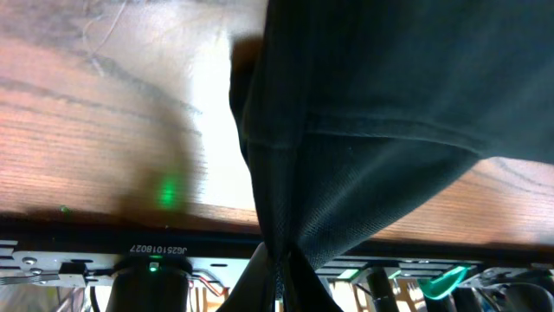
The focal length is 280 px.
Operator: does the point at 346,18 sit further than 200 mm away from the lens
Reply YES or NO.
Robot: NO.
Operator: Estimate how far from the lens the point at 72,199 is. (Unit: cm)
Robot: I'd say 21.3 cm.
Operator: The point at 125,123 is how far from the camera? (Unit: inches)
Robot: 6.6 in, roughly.
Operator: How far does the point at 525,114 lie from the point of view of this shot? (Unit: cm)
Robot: Looks like 19.6 cm.
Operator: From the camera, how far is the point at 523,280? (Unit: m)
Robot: Somewhere near 0.401 m.
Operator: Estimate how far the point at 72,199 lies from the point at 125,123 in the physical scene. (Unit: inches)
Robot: Somewhere around 3.8 in.
